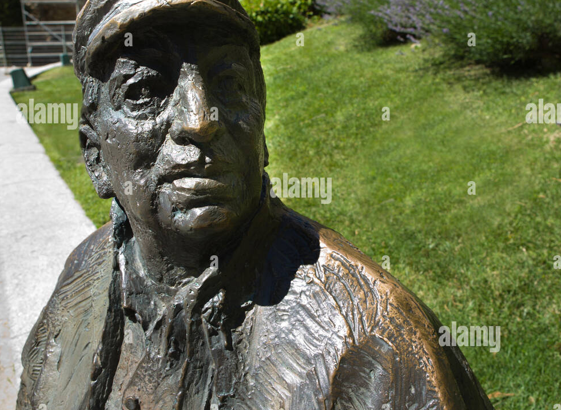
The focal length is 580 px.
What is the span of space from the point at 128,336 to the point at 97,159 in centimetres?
51

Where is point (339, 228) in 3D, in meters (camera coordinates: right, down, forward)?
(0.51, 0.20, 4.98)

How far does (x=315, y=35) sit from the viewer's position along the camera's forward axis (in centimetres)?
1098

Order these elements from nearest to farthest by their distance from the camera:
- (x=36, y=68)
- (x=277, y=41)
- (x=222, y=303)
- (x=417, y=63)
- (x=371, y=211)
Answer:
(x=222, y=303)
(x=371, y=211)
(x=417, y=63)
(x=277, y=41)
(x=36, y=68)

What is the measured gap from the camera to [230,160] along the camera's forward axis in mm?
1387

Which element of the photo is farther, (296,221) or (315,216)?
(315,216)

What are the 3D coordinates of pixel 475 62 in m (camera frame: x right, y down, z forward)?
(2.52, -1.84, 7.43)

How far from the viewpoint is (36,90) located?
1403 cm

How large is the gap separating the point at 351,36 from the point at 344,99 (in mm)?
3070

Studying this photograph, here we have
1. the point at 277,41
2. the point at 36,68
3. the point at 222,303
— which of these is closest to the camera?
the point at 222,303

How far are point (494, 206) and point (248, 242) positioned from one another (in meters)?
3.68

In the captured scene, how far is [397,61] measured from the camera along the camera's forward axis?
8.29 meters

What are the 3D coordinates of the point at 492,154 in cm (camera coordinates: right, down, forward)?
(199, -48, 540)

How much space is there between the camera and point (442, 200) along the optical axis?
5029mm

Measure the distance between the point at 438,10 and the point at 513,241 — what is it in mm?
3979

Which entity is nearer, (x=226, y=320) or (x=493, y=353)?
(x=226, y=320)

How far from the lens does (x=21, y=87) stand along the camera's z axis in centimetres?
1411

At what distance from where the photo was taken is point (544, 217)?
4.37 m

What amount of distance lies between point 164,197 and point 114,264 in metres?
0.36

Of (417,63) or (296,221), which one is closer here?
(296,221)

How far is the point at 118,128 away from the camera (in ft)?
4.70

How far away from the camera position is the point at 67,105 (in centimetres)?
1137

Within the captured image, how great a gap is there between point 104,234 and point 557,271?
3.11 m
